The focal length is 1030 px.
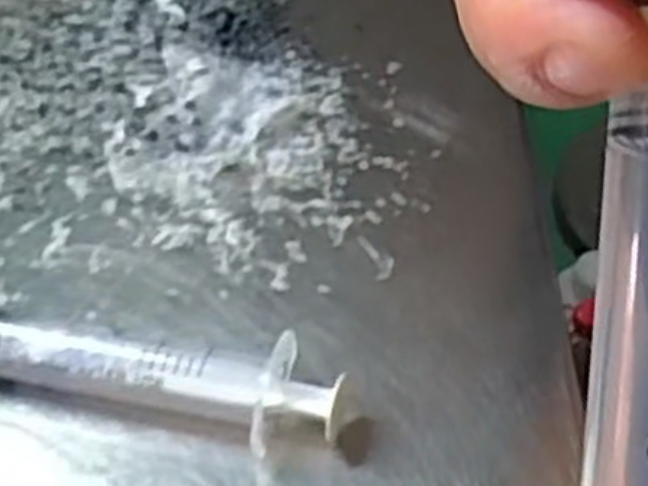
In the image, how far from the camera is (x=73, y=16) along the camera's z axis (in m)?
0.39

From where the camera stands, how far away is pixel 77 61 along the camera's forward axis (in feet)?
1.21

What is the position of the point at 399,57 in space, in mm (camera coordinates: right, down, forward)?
(29, -68, 377)

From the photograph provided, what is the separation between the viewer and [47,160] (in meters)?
0.33

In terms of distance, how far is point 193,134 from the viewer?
0.33 meters

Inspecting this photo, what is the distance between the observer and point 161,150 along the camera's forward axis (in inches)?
13.13

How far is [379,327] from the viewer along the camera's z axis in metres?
0.29

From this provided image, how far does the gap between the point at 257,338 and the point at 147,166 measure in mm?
76

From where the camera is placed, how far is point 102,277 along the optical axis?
29.9cm

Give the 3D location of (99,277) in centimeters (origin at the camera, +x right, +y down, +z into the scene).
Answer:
(-6.0, 1.0, 30.0)

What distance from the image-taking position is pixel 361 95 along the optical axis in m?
0.36

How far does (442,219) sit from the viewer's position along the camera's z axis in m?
0.32

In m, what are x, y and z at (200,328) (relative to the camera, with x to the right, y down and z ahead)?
(-0.031, 0.023, 0.285)
